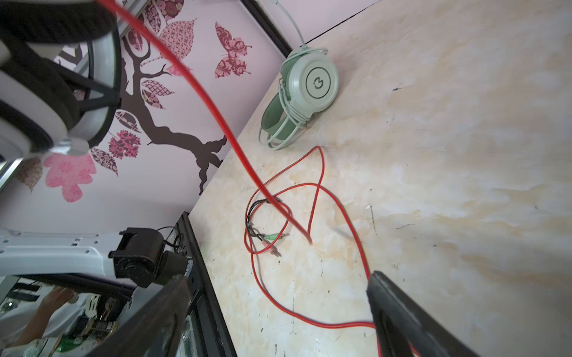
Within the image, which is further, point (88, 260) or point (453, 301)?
point (88, 260)

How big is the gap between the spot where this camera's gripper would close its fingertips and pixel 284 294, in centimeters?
19.2

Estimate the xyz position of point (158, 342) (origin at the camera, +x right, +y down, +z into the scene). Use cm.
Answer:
(-4.6, 6.3, 7.7)

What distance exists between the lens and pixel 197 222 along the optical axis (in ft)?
1.950

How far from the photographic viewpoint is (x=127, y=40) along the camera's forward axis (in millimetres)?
597

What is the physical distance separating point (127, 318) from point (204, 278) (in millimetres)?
407

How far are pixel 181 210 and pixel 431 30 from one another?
81.4cm

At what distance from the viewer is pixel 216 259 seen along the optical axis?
417mm

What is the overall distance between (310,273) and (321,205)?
8.6cm

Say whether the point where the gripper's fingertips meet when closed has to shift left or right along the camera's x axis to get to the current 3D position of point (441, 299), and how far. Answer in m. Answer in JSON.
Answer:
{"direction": "right", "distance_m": 0.128}

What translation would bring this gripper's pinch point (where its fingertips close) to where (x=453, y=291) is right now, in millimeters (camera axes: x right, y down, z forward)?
(135, 36, 58)

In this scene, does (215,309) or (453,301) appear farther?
(215,309)

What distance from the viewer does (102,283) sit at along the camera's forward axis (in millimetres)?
630

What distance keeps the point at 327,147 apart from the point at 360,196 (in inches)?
4.63

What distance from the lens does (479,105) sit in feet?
0.676

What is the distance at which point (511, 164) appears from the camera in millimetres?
165

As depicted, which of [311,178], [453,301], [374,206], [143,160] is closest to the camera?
[453,301]

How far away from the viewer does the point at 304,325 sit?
0.219m

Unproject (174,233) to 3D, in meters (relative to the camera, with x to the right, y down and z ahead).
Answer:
(-0.353, 0.207, 0.685)

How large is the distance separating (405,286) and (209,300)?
0.326 meters

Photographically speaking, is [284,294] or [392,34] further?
[392,34]

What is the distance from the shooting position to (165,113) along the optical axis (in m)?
0.675

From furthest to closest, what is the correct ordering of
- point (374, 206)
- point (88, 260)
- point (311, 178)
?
point (88, 260), point (311, 178), point (374, 206)

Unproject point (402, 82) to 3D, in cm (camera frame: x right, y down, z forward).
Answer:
(18.5, -12.0, 29.6)

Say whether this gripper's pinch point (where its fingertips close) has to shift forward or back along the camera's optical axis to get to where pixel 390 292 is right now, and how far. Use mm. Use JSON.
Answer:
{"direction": "back", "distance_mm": 17}

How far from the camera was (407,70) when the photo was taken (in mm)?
301

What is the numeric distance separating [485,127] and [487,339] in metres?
0.166
